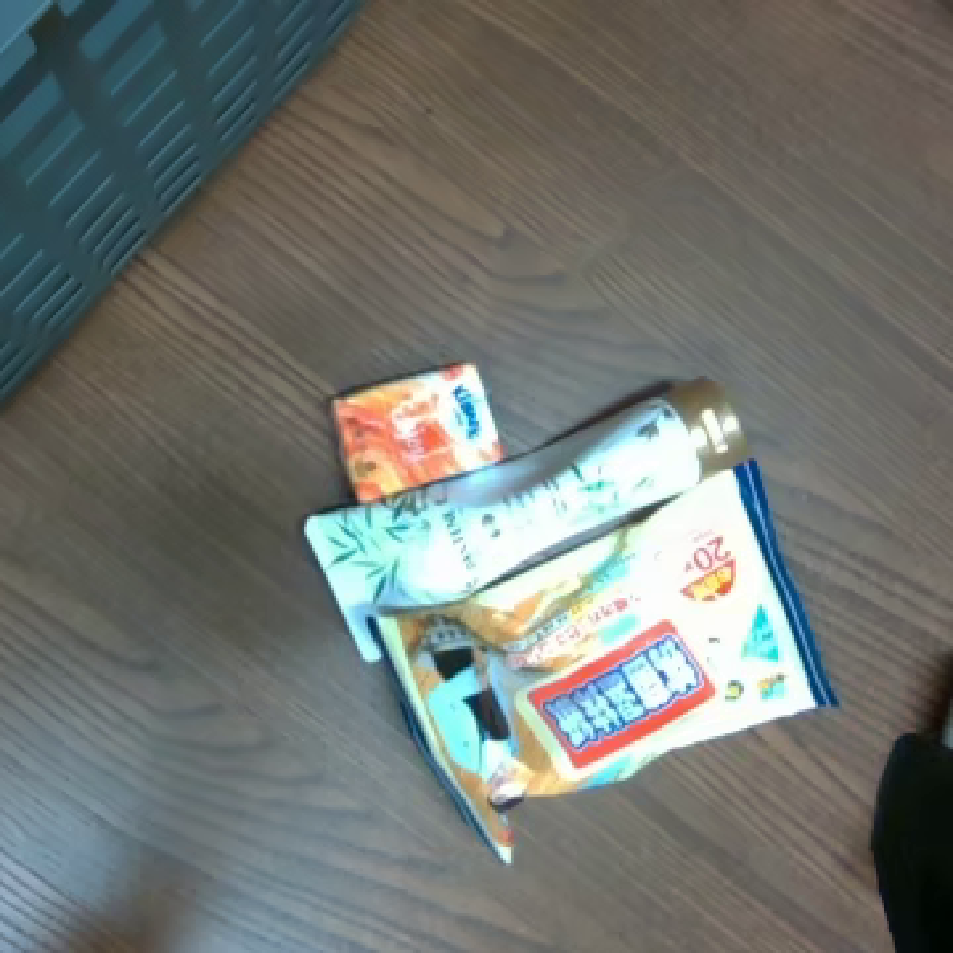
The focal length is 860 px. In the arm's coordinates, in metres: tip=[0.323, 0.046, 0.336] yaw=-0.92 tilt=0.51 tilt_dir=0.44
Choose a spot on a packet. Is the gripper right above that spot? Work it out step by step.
Packet: pixel (634, 649)
Where the gripper would land: (331, 572)
Gap right in the image ≈ 0.147 m
Gap up in the image ≈ -0.035 m
Image right, in the arm's axes = (cos(yaw), sin(yaw)) = (cos(-0.92), sin(-0.92)) = (0.606, -0.796)
Image up, in the arm's axes = (-sin(yaw), cos(yaw)) = (0.796, 0.606)
Move = gap right * image right + gap up * image up = 0.147 * (0.606, -0.796) + (-0.035) * (0.796, 0.606) = (0.061, -0.138) m
Goal = tip + move = (0.323, 0.046) + (0.061, -0.138) = (0.384, -0.092) m
Length of the move = sqrt(0.061^2 + (-0.138)^2) = 0.151 m
Lined up (within 0.02 m)? 0.151 >= 0.02, so no
